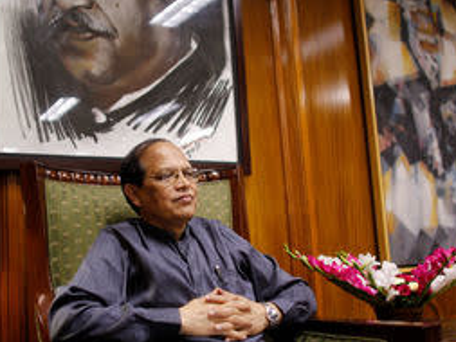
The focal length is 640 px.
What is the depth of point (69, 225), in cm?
147.2
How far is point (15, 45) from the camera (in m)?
1.75
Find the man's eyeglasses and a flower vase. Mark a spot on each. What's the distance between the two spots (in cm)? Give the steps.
Man's eyeglasses: pixel (177, 175), depth ≈ 145.2 cm
Flower vase: pixel (399, 314), depth ≈ 150.2 cm
Offset in the image plane ≈ 61.4 cm
Depth offset = 150.2 - 145.2 = 5.0 cm
Total distance = sqrt(offset in the image plane^2 + depth offset^2) = sqrt(61.4^2 + 5.0^2) = 61.6 cm
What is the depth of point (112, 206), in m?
1.56
